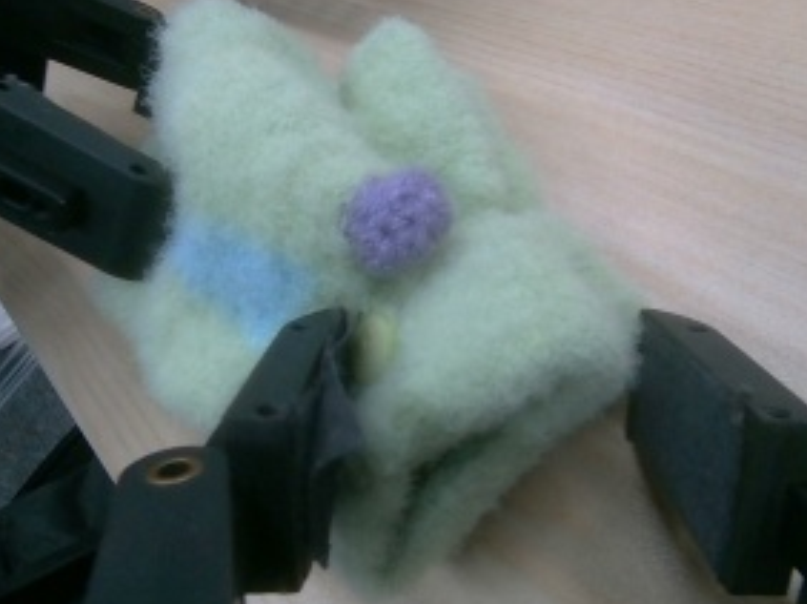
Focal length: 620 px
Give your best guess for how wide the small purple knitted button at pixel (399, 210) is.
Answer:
0.6 in
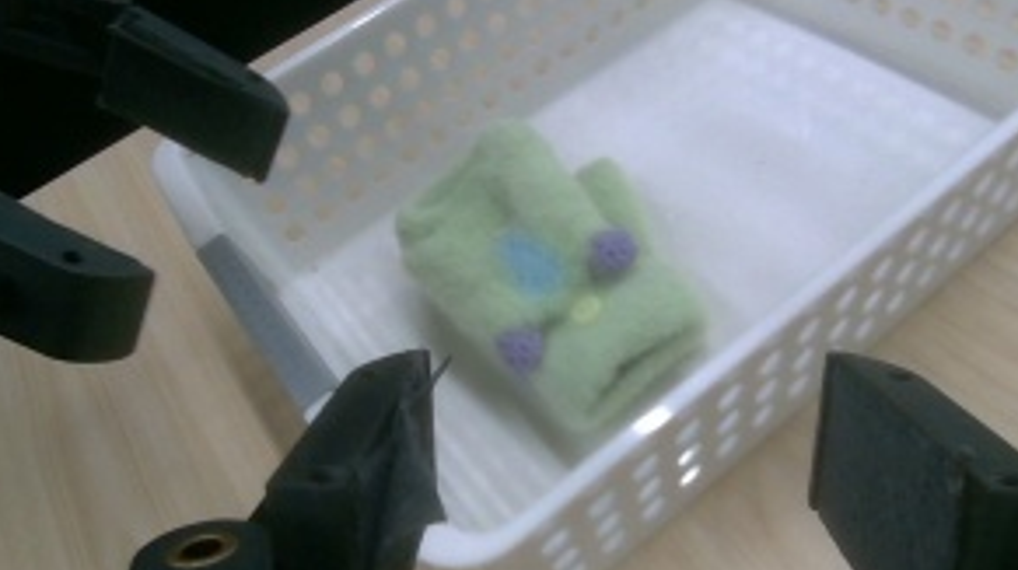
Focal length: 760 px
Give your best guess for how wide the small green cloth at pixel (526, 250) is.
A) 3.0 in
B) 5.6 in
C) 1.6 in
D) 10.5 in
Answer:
A)
